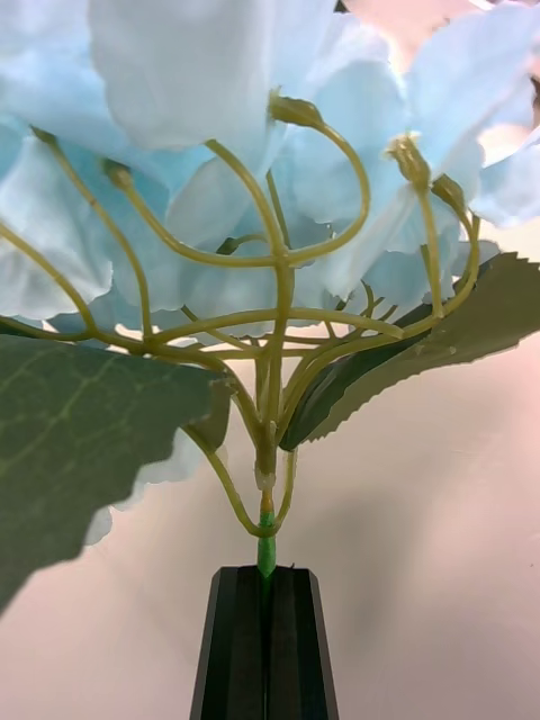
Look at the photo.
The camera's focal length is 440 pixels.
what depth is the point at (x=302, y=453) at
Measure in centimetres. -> About 21.1 cm from the camera.
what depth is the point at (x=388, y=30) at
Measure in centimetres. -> About 39.0 cm from the camera.
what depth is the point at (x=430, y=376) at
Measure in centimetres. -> About 24.1 cm from the camera.
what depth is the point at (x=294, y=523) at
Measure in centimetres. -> About 19.6 cm from the camera.
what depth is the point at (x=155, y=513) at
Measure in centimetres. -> About 18.9 cm from the camera.
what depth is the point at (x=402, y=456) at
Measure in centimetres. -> About 21.9 cm from the camera.
